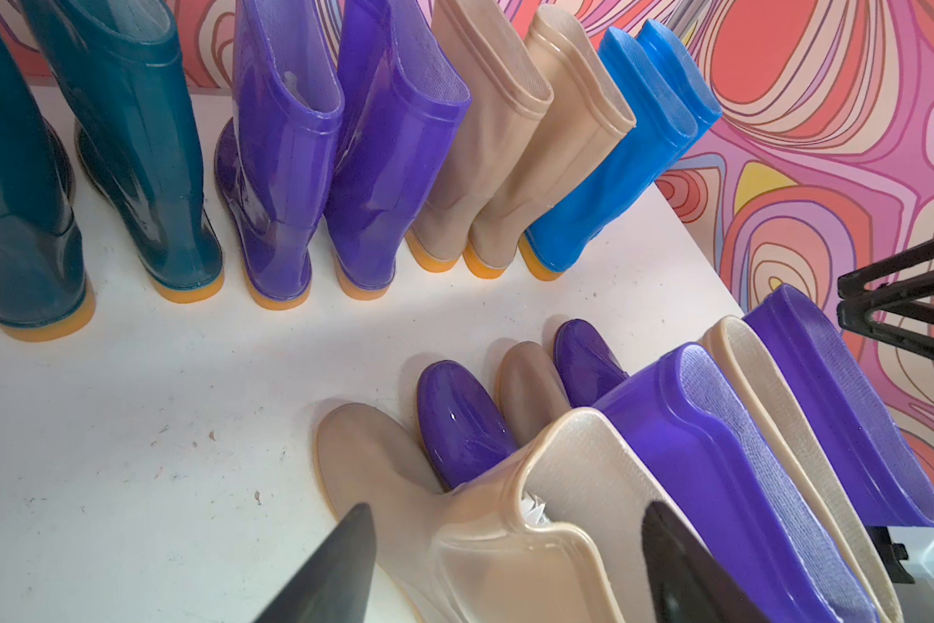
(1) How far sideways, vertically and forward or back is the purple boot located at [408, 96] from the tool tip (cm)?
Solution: 6.4 to the left, 7.0 up, 23.0 forward
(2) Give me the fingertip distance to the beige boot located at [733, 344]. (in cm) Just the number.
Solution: 23.6
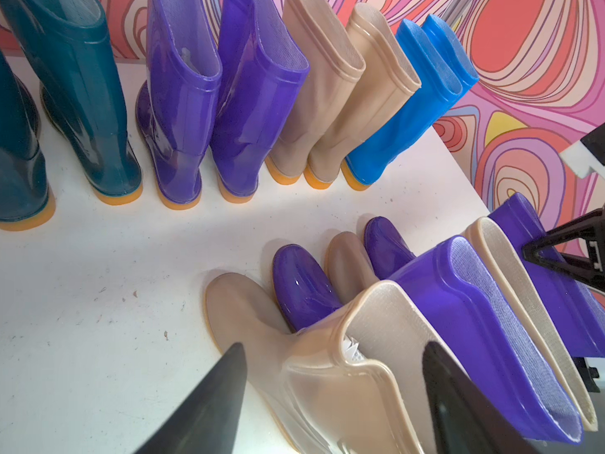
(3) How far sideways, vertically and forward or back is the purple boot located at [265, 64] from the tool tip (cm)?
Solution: 6.4 to the left, 7.9 up, 22.3 forward
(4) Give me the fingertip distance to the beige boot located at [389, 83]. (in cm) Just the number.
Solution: 35.0
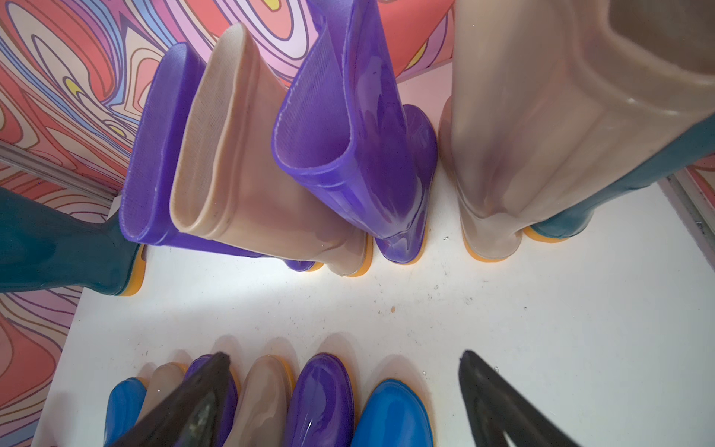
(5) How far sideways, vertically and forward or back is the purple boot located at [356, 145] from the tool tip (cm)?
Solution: 0.4 to the right, 6.7 up, 5.3 forward
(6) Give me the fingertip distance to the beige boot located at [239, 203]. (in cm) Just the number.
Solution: 11.1
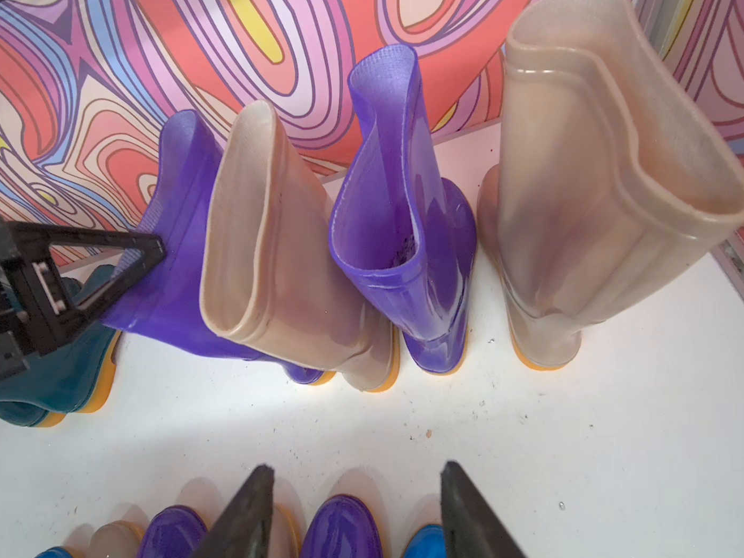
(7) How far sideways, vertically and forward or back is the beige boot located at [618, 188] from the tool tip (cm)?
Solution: 11.4 to the right, 5.1 up, 9.7 forward
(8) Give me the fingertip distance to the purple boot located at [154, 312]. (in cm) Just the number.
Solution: 19.7
